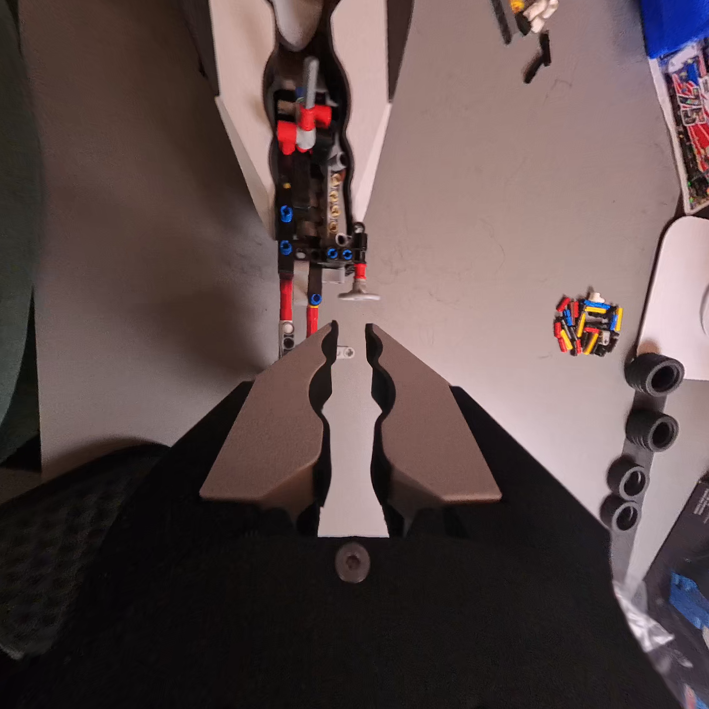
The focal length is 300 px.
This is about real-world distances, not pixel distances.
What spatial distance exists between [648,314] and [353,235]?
1.142 feet

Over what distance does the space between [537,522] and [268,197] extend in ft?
0.55

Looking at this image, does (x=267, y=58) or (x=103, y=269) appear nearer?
(x=267, y=58)

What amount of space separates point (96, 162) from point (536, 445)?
17.93 inches

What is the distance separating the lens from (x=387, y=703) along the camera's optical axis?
37mm

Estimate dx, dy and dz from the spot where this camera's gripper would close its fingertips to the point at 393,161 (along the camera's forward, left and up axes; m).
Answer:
(0.093, -0.032, 0.145)

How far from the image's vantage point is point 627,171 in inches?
11.35

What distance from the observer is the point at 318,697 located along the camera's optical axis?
3.7cm

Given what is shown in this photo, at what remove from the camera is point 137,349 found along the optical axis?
0.23 meters

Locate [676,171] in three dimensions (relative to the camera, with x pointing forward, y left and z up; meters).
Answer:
(0.299, -0.324, 0.184)

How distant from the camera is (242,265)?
237mm

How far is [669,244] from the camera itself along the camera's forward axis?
30.7 centimetres

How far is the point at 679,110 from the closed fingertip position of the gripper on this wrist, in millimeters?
406

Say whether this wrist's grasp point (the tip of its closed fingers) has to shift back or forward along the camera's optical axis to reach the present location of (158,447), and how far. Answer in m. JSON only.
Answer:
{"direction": "forward", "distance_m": 0.089}

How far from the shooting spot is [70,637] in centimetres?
4.4

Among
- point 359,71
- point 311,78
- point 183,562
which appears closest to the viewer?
point 183,562

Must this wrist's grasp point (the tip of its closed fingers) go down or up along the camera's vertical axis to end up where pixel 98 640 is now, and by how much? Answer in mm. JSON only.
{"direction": "down", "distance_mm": 56}

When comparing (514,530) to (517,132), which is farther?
(517,132)

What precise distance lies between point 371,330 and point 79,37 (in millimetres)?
281

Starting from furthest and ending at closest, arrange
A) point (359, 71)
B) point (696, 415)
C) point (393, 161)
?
point (696, 415), point (393, 161), point (359, 71)

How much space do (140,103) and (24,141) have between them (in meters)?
0.07

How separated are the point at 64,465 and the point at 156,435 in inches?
2.73

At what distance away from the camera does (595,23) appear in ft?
0.85

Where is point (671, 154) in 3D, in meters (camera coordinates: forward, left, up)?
(0.294, -0.314, 0.198)

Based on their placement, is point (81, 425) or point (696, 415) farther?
point (696, 415)

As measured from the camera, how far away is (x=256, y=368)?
252 millimetres

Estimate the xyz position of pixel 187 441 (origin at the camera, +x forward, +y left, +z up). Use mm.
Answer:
(75, 42, -22)
